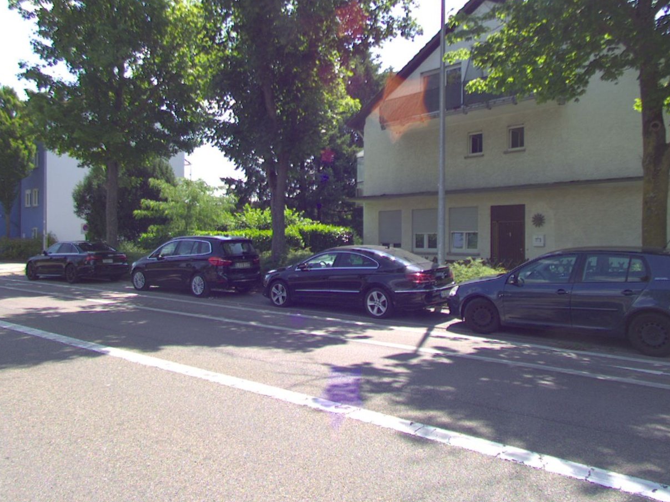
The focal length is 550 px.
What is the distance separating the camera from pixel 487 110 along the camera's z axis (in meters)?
19.2

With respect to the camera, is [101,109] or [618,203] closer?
[618,203]

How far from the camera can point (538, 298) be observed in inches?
355

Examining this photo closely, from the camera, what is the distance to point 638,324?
8160 millimetres

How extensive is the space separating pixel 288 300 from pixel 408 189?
1165cm

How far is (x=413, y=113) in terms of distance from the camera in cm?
2100

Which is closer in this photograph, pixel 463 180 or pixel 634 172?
pixel 634 172

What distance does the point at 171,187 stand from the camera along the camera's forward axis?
98.7ft

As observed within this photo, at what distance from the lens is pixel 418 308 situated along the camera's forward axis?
424 inches

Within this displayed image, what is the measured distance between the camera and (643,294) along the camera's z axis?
8.14 meters

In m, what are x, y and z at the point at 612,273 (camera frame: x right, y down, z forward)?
(4.75, 0.37, 9.78)

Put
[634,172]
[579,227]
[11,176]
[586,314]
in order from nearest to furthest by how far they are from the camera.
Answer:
[586,314], [634,172], [579,227], [11,176]

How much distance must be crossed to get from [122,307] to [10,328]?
3604 mm

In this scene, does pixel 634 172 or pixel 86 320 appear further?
pixel 634 172

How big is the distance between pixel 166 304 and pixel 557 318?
8.72m

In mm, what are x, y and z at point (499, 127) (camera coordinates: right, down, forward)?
(5870, -4287, 19943)

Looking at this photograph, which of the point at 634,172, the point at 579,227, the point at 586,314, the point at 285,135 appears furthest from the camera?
the point at 579,227

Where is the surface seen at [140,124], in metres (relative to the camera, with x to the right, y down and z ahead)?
(-8.51, -5.36, 23.55)

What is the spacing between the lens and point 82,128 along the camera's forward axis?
21.3 metres

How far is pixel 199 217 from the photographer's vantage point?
90.9ft

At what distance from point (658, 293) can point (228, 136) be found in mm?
11330

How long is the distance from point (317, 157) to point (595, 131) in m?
8.74

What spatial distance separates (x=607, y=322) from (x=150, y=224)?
24.9 m
